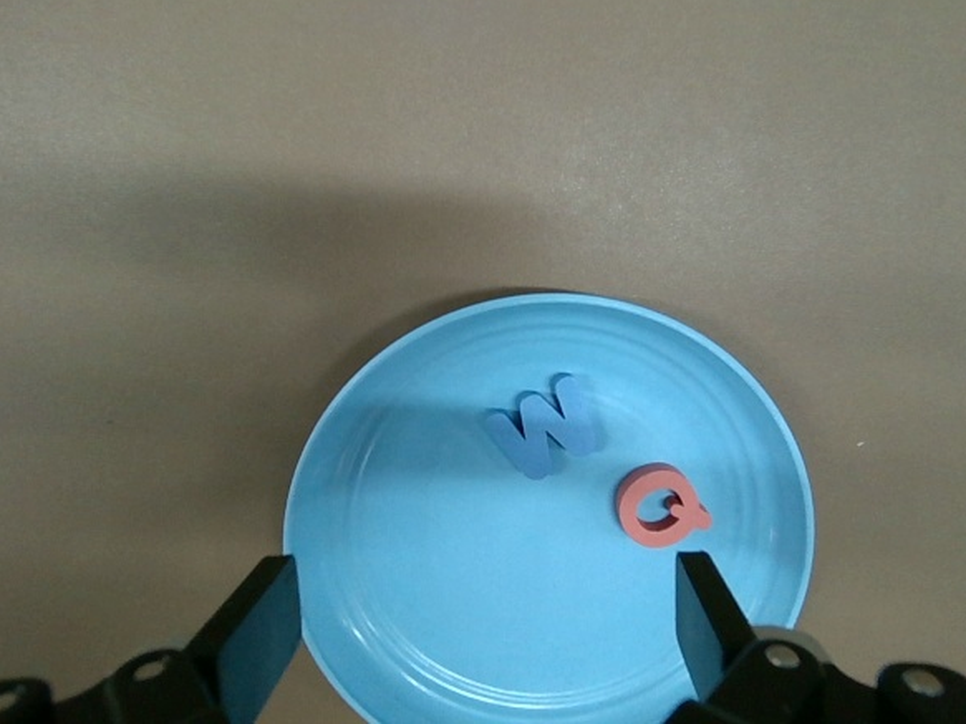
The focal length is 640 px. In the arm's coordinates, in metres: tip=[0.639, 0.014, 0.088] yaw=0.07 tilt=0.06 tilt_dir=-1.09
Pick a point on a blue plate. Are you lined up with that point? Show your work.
Blue plate: pixel (478, 592)
Going straight down, the gripper lands at: (495, 445)
Error right in the picture: about -0.008 m
Error up in the picture: about -0.063 m
Picture right, in the arm's axes = (cos(yaw), sin(yaw)) = (cos(0.07), sin(0.07)) = (0.998, 0.070)
Picture up, in the arm's axes = (-sin(yaw), cos(yaw)) = (-0.070, 0.998)
Move = error right * picture right + error up * picture up = -0.008 * (0.998, 0.070) + (-0.063) * (-0.070, 0.998) = (-0.004, -0.063) m
New position = tip + move = (0.639, 0.014) + (-0.004, -0.063) = (0.635, -0.049) m
Length of the move = sqrt((-0.004)^2 + (-0.063)^2) = 0.063 m
Lined up (within 0.02 m)? 0.063 >= 0.02, so no
